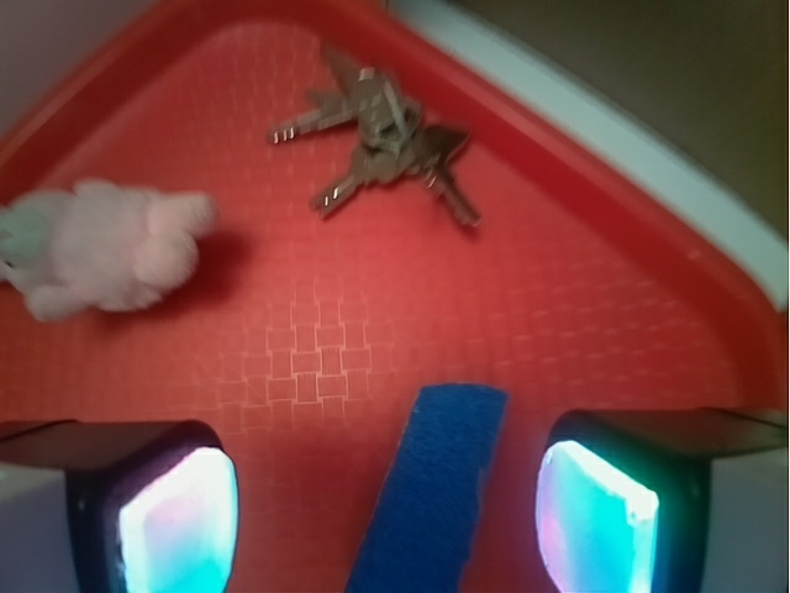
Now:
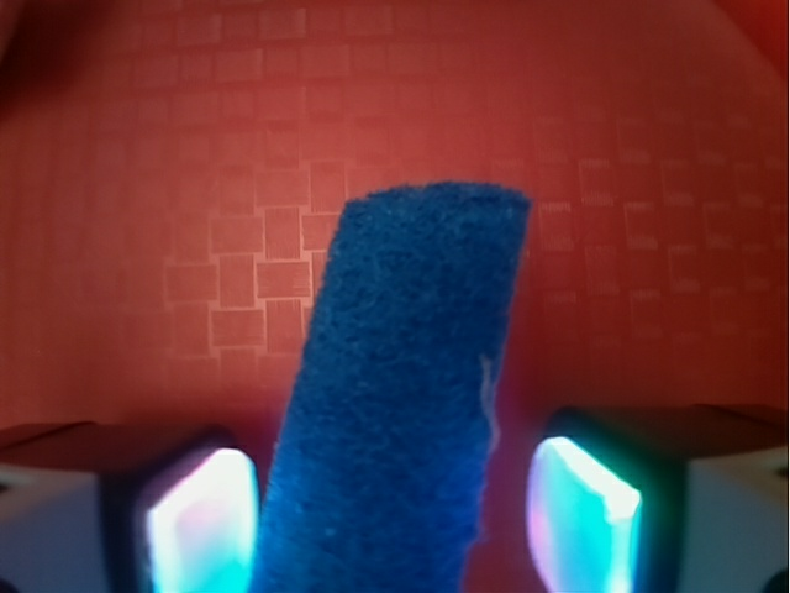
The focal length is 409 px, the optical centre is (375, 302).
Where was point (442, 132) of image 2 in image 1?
[425, 318]
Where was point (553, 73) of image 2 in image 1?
[486, 278]
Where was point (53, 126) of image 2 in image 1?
[196, 321]
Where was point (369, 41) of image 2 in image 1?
[381, 267]
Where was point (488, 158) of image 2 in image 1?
[452, 331]
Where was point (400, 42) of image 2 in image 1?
[398, 267]
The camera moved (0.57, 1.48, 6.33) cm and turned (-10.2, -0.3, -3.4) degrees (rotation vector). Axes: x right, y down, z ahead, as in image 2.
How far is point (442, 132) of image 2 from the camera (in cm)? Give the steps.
Match in image 1: (425, 318)
Lens distortion: small
Corrected for the turn = (425, 318) rotated by (10.2, 0.3, 3.4) degrees = (429, 248)
Parallax in y = 248 − 132 = 116 px
Pixels from centre = 248 − 302 = -54 px
Depth = (focal length × move down − pixels from centre × move ahead) ÷ parallax = (409 × 1.48 − (-54) × 6.33) ÷ 116 = (605.32 − (-341.82)) ÷ 116 = 947.14 ÷ 116 = 8.2 cm
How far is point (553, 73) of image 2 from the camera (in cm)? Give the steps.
Match in image 1: (486, 278)
Lens distortion: too large to triangulate
Depth by eye ≈ 8.1 cm
